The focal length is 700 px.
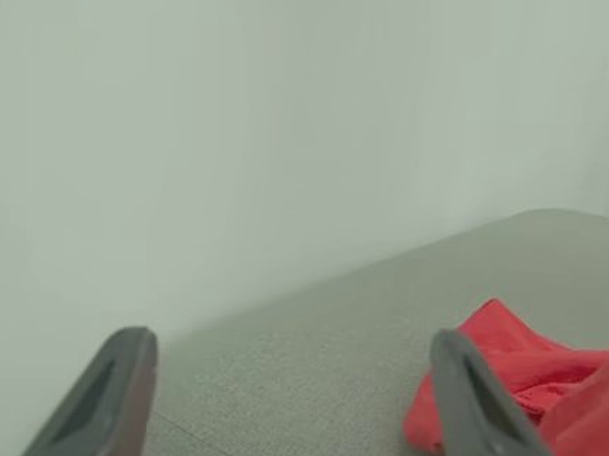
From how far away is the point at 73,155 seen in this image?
0.508m

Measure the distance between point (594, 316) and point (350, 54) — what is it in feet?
1.183

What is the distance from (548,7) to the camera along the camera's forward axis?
108.5 cm

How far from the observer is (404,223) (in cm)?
94.2

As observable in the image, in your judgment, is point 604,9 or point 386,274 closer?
point 386,274

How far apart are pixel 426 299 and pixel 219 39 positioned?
30.5 centimetres

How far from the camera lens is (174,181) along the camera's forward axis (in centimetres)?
59.4

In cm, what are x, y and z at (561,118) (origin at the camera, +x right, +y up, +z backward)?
(45.9, 19.2, -128.1)

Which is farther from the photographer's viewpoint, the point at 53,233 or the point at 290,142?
the point at 290,142

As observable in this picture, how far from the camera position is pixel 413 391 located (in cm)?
48.8

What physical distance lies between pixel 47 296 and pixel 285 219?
0.279m

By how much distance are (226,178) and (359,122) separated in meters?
0.200

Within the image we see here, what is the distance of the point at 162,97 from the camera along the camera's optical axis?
56.0 centimetres

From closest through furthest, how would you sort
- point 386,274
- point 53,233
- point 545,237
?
point 53,233
point 386,274
point 545,237

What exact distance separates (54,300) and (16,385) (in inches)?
2.86

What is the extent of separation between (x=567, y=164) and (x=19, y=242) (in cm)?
115.0

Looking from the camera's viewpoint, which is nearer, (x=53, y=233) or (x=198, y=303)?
(x=53, y=233)

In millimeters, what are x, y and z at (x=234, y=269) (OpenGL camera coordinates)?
(-69, -42, -690)

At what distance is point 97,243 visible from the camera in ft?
1.792

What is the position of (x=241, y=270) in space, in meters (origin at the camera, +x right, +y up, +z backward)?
(-0.063, -0.044, -0.698)

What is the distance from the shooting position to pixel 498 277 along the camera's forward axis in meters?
0.795

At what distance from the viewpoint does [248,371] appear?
0.511 m

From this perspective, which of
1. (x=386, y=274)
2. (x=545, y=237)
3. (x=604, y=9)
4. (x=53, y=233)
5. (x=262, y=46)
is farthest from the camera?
(x=604, y=9)
